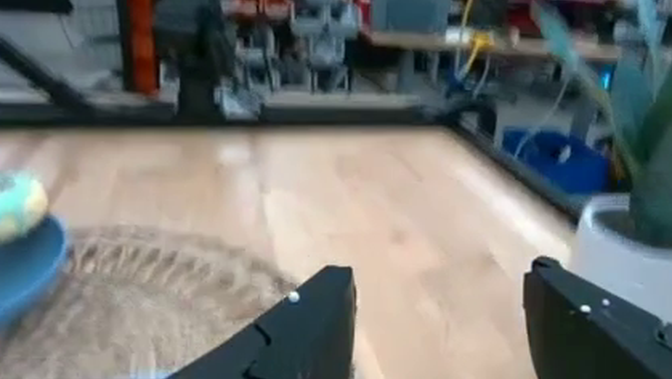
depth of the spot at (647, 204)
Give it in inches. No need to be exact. ~13 in.
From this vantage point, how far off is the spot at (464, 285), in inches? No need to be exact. ~16 in.
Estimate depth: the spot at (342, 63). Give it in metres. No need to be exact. ~2.38 m.
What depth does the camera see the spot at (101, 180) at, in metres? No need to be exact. ~0.55 m.
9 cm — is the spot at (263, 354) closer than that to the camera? Yes.
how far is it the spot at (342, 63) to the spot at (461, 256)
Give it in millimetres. ~2023 mm.
